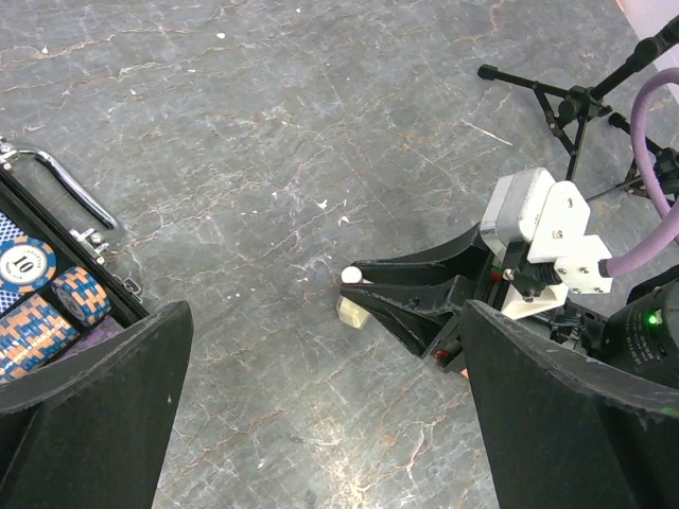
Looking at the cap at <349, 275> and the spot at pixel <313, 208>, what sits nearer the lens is the cap at <349, 275>.
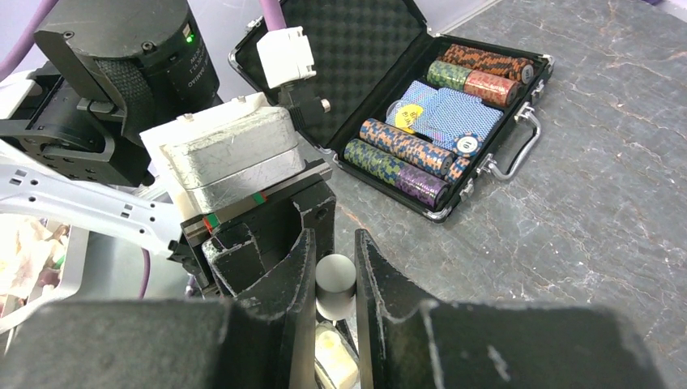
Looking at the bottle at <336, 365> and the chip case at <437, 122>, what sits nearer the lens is the bottle.
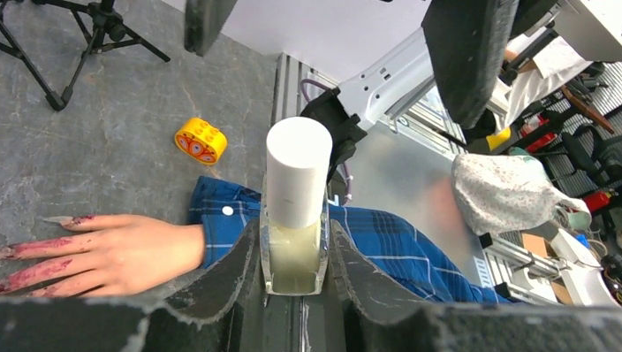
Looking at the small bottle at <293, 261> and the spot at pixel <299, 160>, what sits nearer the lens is the spot at pixel <299, 160>.
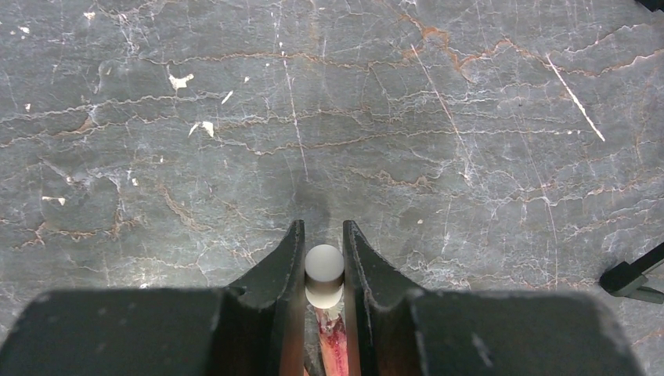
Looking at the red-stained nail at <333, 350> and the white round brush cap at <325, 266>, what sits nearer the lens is the white round brush cap.
